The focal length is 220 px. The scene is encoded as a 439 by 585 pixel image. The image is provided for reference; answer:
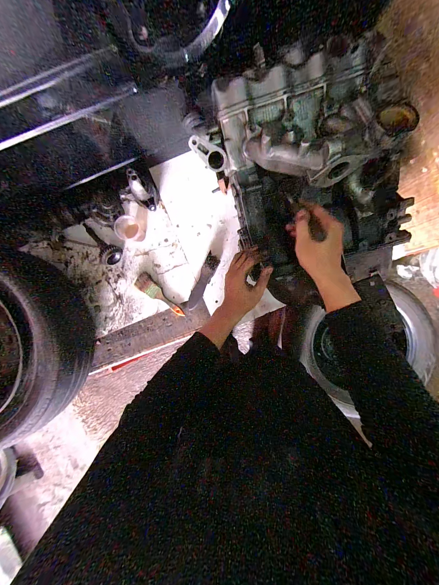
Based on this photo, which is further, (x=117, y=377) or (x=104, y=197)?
(x=117, y=377)

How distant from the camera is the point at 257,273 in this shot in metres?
0.446

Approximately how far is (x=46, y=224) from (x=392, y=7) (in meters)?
0.939

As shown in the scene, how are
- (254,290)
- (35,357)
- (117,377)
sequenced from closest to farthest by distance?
(254,290) < (35,357) < (117,377)

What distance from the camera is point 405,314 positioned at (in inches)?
32.62

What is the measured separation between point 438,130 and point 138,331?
897 mm

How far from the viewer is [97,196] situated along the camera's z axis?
2.075ft

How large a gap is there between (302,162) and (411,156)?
40.4cm

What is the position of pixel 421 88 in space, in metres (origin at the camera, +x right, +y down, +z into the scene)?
(0.431, -0.435, 0.472)

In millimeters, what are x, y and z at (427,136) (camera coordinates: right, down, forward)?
(472, -353, 500)

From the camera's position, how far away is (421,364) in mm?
827

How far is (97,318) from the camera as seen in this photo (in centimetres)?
70.0

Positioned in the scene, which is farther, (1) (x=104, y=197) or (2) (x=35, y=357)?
(1) (x=104, y=197)

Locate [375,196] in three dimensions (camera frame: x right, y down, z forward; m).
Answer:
(0.306, -0.188, 0.432)

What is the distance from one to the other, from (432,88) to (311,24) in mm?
294

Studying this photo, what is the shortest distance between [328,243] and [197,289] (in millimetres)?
425

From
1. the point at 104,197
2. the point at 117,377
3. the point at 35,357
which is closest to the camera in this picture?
the point at 35,357

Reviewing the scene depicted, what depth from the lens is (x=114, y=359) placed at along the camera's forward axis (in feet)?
2.328

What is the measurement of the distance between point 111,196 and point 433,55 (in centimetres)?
79.6

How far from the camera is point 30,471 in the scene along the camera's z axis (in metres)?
1.419

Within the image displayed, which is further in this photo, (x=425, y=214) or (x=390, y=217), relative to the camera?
(x=425, y=214)

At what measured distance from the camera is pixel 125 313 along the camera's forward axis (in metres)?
0.706

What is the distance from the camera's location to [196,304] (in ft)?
2.287
